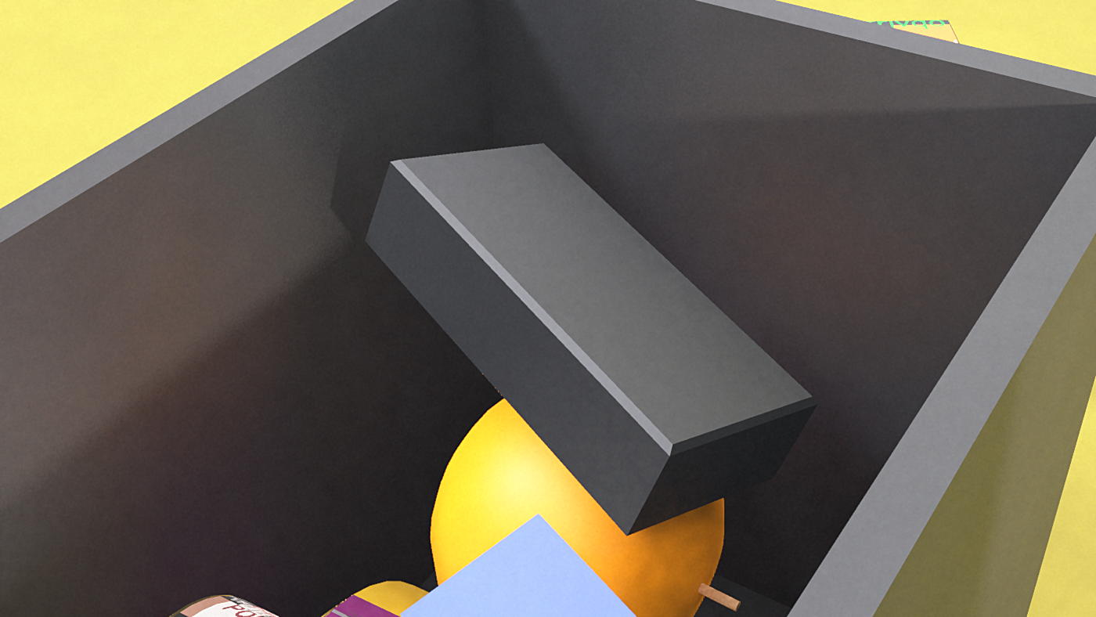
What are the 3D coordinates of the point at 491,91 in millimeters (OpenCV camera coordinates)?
(-18, -67, 421)

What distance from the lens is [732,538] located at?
18.55 inches

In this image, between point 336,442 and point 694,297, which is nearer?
point 694,297

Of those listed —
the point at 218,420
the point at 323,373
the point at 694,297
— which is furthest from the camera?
the point at 323,373

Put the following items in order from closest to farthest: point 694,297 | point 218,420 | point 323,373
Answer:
point 694,297 → point 218,420 → point 323,373

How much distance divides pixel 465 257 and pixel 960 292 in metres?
0.139

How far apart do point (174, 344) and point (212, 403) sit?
0.085 feet

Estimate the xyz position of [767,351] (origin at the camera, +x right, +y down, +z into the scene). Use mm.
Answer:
(67, 13, 415)

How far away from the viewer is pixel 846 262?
380 mm

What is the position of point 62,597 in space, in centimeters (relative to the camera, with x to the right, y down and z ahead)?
(-11.8, 7.0, 33.1)

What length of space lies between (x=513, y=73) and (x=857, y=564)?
241 millimetres

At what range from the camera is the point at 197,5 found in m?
0.882

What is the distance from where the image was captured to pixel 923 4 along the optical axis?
2.796ft

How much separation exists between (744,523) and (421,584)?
0.117 m

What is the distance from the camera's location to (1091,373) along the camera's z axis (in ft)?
1.167

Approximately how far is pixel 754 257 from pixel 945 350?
60 millimetres

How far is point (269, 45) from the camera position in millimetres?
834

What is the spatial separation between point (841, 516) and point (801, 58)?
15.8cm

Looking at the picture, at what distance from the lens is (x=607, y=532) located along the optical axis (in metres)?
0.309

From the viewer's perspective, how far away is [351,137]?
0.369 meters

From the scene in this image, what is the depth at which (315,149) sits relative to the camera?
1.173 ft

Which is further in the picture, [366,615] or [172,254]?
[366,615]

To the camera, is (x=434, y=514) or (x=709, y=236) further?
(x=709, y=236)
